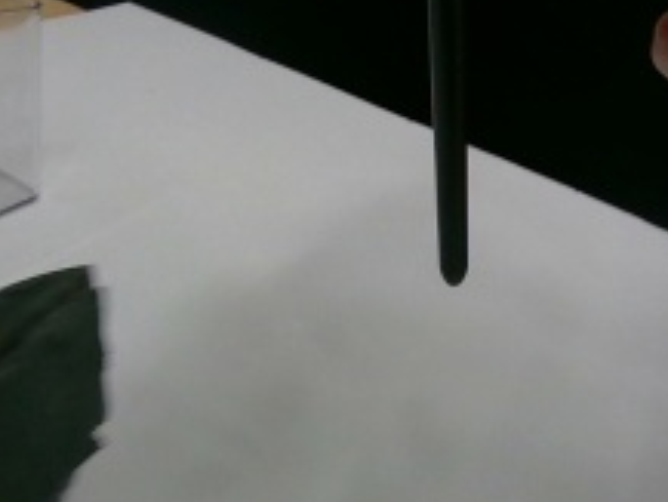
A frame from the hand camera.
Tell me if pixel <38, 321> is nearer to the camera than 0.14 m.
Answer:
Yep
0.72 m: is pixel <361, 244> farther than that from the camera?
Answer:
Nope
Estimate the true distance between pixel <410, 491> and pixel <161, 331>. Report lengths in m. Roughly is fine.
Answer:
0.11
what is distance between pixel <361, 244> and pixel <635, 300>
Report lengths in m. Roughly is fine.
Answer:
0.16
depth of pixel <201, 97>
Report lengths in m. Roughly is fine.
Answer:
0.44
